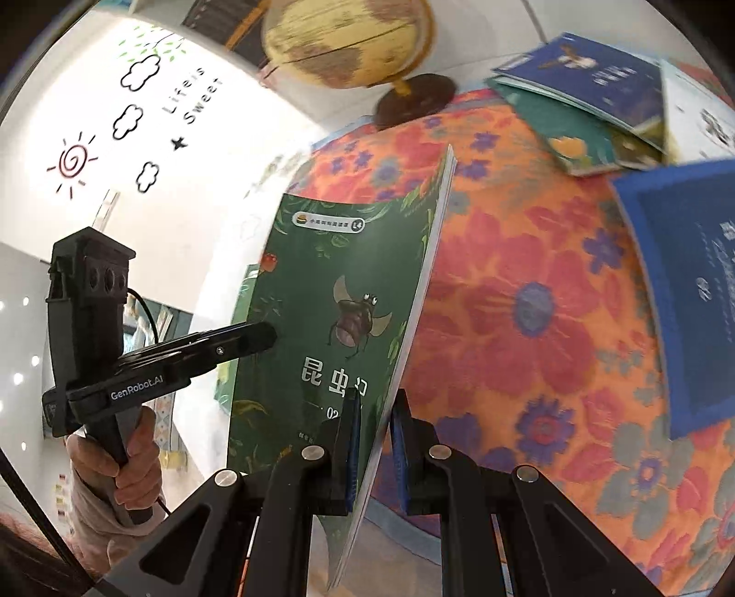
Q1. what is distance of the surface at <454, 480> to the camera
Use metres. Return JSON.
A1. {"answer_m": 0.066}

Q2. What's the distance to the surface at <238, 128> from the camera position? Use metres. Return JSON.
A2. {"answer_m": 1.298}

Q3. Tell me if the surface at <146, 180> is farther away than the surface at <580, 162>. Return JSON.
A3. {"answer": true}

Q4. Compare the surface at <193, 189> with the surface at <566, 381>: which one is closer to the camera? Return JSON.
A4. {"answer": "surface at <566, 381>"}

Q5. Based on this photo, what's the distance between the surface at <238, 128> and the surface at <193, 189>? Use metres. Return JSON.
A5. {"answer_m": 0.498}

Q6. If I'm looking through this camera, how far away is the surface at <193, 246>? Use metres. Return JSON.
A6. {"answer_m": 1.276}

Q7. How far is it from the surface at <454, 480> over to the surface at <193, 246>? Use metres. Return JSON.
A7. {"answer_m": 1.629}

